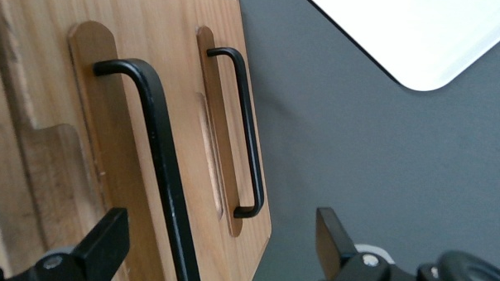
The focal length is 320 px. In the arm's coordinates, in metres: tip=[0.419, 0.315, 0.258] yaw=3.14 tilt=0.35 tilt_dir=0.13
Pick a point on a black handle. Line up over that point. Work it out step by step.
Black handle: pixel (250, 211)
Going straight down, the gripper lands at: (304, 108)
Error right in the picture ~ -0.032 m
Error up in the picture ~ -0.079 m
Picture right, in the arm's axes = (cos(yaw), sin(yaw)) = (cos(3.14), sin(3.14)) = (-1.000, 0.002)
Picture up, in the arm's axes = (-sin(yaw), cos(yaw)) = (-0.002, -1.000)
Move = error right * picture right + error up * picture up = -0.032 * (-1.000, 0.002) + (-0.079) * (-0.002, -1.000) = (0.032, 0.079) m
New position = tip + move = (0.419, 0.315) + (0.032, 0.079) = (0.451, 0.394) m
Length of the move = sqrt(0.032**2 + 0.079**2) = 0.085 m
Lined up before the move (within 0.02 m)? 0.085 >= 0.02, so no
